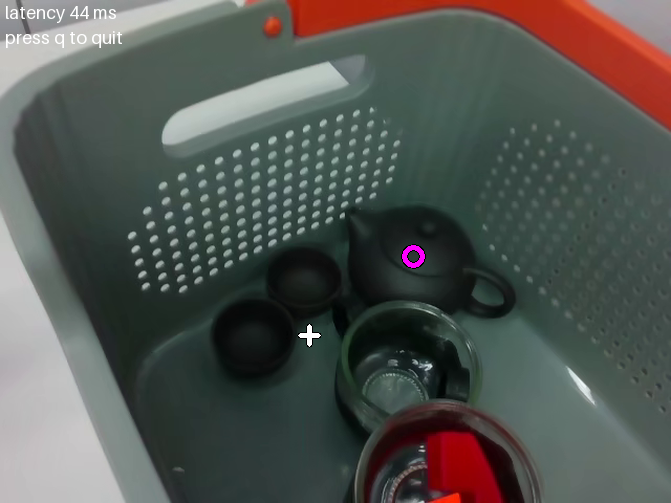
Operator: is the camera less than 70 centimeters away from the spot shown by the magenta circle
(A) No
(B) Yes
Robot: (B) Yes
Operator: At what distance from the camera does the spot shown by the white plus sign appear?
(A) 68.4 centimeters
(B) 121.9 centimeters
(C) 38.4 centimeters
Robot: (C) 38.4 centimeters
